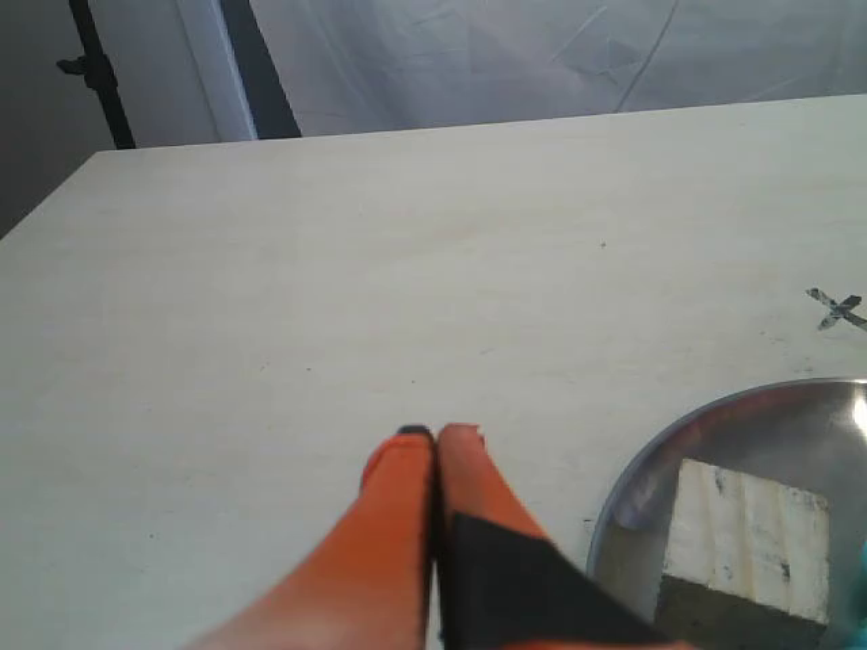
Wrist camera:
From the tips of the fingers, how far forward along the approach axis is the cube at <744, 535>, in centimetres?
Roughly 8.1 centimetres.
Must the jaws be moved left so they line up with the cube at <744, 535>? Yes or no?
No
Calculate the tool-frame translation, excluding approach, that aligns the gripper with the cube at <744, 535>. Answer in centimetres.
10.2 centimetres to the right, then 8.2 centimetres down.
